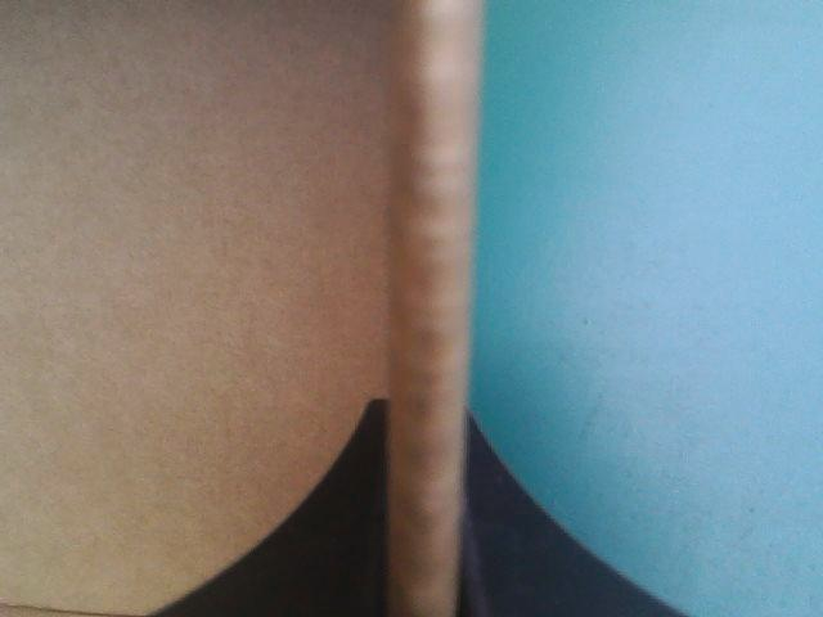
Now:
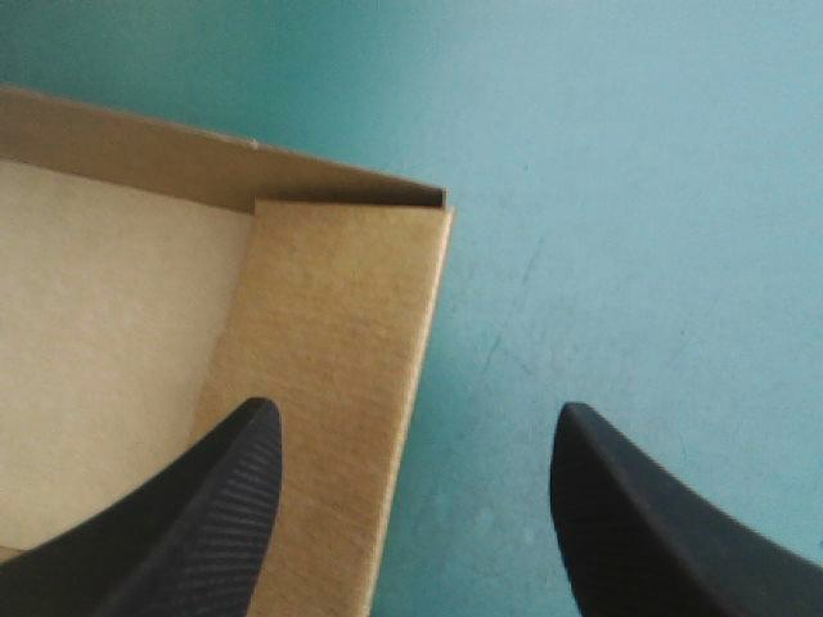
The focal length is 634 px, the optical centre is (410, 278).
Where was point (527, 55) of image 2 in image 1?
[593, 217]
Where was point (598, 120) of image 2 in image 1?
[663, 278]
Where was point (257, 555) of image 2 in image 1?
on the gripper
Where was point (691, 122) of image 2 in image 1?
[766, 282]
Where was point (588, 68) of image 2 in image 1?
[654, 229]
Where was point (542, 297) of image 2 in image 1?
[599, 455]
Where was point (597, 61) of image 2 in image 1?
[663, 221]
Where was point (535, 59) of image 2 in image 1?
[600, 221]
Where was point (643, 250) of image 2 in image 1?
[711, 413]
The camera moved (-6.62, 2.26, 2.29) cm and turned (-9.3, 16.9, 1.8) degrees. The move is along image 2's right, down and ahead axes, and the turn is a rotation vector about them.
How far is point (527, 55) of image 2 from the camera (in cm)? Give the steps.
Match in image 1: (593, 217)
Lens distortion: small
Without the rotation = (593, 217) rotated by (9.3, -16.9, -1.8) degrees = (400, 112)
Parallax in x = 400 - 527 = -127 px
Pixels from centre = 400 - 410 = -10 px
Depth = (focal length * move right - pixels from centre * move ahead) / parallax = (634 * (-6.62) - (-10) * 2.29) / (-127) = (-4197.08 - (-22.9)) / (-127) = -4174.18 / (-127) = 32.9 cm
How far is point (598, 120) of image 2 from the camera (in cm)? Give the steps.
Match in image 1: (663, 278)
Lens distortion: small
Without the rotation = (663, 278) rotated by (9.3, -16.9, -1.8) degrees = (464, 172)
Parallax in x = 464 - 598 = -134 px
Pixels from centre = 464 - 410 = 54 px
Depth = (focal length * move right - pixels from centre * move ahead) / parallax = (634 * (-6.62) - 54 * 2.29) / (-134) = (-4197.08 - 123.66) / (-134) = -4320.74 / (-134) = 32.2 cm
